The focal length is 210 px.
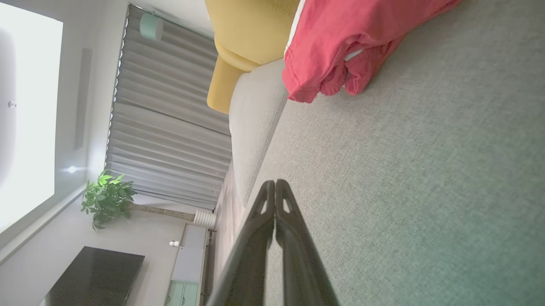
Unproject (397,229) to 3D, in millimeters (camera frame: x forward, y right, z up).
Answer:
(137, 83, -40)

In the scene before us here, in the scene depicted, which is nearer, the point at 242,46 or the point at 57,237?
the point at 242,46

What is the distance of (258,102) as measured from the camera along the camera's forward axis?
822 millimetres

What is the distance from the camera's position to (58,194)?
2.995 m

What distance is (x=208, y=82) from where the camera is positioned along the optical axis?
3.606 metres

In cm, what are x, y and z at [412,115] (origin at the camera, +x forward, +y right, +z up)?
(14.7, 9.9, 3.9)

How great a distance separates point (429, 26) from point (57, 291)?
131.48 inches

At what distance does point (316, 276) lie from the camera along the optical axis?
5.8cm

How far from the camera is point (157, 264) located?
112.09 inches

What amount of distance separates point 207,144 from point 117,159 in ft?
5.143

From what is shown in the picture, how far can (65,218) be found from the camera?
112.93 inches

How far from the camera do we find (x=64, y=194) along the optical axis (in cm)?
311.3

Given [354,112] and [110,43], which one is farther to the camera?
[110,43]

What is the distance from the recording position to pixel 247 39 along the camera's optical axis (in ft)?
2.830

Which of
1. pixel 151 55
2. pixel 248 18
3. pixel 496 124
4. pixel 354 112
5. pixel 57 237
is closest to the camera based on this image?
pixel 496 124

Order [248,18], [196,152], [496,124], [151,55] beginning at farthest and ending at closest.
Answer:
1. [196,152]
2. [151,55]
3. [248,18]
4. [496,124]

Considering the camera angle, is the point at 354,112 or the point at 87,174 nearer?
the point at 354,112

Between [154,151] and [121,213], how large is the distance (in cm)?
116.2

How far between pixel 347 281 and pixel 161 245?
11.838ft

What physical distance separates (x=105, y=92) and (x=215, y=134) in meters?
1.761

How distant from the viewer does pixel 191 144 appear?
3.913 meters

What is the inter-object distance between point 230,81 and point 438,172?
116.69 inches

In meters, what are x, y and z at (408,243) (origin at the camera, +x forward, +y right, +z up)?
(0.130, 0.085, -0.047)
